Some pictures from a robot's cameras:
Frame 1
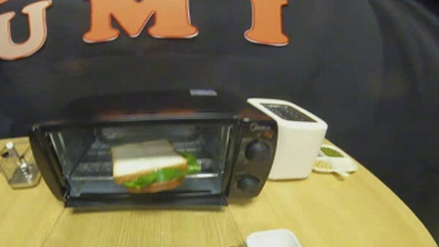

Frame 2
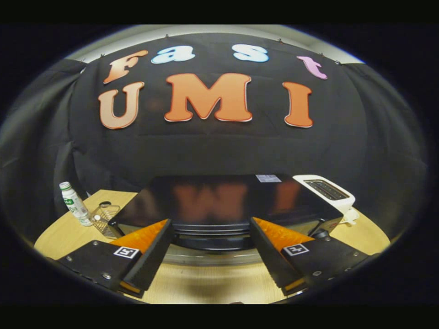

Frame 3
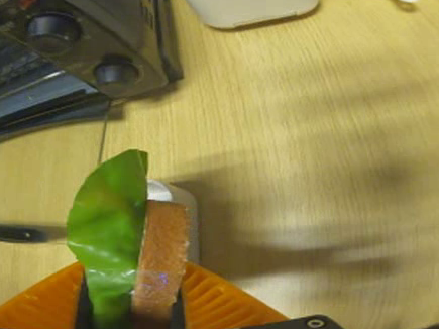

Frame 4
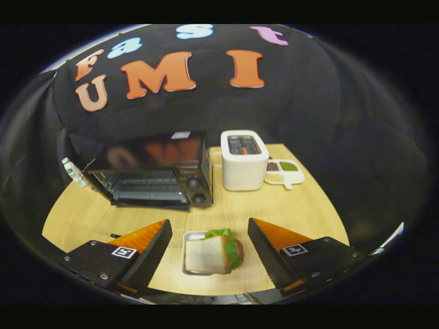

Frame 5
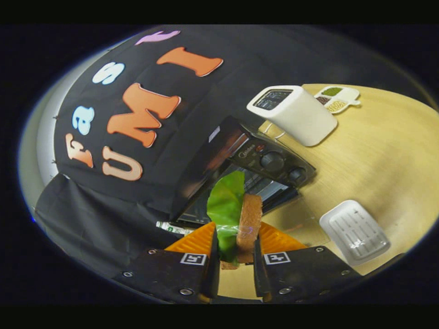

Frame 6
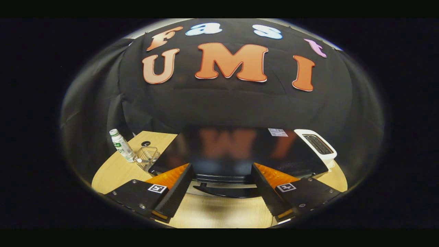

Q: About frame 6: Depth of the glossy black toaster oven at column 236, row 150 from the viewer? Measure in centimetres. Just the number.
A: 23.7
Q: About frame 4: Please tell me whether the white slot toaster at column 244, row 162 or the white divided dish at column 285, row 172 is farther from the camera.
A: white divided dish
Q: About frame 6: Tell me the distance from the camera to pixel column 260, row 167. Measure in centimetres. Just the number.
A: 14.2
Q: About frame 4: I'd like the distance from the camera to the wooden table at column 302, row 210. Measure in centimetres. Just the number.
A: 37.1
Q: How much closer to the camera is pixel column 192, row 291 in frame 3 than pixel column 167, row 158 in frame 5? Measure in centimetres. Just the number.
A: 68.7
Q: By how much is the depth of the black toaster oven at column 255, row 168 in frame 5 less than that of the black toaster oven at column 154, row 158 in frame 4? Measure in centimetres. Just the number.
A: 8.4
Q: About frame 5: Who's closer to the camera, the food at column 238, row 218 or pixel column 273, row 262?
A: pixel column 273, row 262
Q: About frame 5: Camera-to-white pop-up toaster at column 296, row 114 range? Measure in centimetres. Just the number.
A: 24.9
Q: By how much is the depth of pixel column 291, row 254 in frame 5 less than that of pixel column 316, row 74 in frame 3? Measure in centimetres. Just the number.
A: 19.5
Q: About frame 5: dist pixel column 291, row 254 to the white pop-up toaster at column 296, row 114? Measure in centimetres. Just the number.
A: 27.5
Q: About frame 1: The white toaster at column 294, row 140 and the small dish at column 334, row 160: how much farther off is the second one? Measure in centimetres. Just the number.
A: 12.7
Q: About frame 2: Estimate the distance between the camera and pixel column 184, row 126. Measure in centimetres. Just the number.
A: 60.3
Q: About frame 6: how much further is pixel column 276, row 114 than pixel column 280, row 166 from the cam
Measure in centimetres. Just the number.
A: 38.8
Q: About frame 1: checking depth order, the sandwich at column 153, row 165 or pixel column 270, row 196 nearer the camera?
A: sandwich at column 153, row 165
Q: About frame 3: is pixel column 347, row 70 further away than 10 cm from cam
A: Yes
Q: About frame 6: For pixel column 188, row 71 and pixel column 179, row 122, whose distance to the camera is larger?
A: pixel column 179, row 122
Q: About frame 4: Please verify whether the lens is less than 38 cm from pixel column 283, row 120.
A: No
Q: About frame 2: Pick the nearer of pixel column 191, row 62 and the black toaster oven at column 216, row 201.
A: black toaster oven at column 216, row 201
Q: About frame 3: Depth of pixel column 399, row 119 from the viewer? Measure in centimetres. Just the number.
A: 22.4
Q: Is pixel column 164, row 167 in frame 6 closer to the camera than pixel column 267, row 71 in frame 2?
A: Yes
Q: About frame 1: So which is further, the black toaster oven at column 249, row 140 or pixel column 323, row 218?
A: pixel column 323, row 218
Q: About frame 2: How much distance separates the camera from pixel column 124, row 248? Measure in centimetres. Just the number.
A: 6.9
